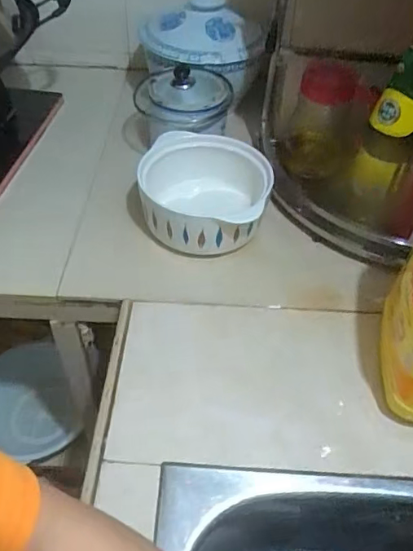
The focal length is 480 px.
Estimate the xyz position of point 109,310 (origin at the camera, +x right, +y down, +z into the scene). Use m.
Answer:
(-0.118, 0.041, 0.593)

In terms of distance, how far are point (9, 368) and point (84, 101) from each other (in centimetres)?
61.8

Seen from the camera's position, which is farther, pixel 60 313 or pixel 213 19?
pixel 213 19

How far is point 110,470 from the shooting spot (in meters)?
0.45

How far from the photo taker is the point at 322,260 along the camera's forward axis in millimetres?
635

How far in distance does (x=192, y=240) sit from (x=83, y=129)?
0.66 meters

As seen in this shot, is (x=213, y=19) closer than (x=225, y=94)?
No

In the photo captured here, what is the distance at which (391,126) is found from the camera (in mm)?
566

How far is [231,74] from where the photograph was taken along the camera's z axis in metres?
0.73

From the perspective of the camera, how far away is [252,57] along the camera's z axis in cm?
72.4

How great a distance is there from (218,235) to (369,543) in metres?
0.35

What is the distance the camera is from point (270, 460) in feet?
1.52

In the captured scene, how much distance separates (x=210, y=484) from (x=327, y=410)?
0.465 ft

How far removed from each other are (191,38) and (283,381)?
0.53 metres

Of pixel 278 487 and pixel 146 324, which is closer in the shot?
pixel 278 487

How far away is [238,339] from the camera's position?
56.1 centimetres

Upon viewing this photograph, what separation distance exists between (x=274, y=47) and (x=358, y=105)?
143mm

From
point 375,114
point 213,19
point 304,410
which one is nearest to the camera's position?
point 304,410

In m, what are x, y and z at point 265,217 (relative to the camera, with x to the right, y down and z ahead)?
(0.080, -0.080, 0.655)

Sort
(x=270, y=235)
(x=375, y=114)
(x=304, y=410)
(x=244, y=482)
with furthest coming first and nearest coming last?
(x=270, y=235) > (x=375, y=114) > (x=304, y=410) > (x=244, y=482)

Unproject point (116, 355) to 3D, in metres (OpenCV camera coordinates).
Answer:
(-0.098, 0.086, 0.531)

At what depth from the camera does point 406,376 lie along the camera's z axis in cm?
43.3

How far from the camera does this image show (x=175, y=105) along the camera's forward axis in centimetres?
67.4
